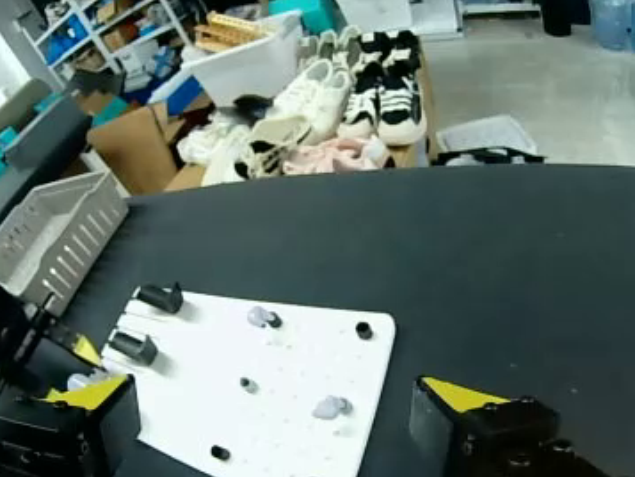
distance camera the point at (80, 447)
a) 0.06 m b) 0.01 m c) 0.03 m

a

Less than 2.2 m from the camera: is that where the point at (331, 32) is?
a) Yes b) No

a

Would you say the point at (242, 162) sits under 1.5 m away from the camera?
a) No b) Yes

b

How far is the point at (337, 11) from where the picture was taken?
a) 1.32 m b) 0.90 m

a

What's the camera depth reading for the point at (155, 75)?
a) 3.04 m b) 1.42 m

a

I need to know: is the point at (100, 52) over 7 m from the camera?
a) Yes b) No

b

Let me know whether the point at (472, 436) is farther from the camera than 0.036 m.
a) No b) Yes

b

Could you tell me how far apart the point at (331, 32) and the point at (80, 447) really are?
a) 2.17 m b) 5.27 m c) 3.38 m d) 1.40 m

d

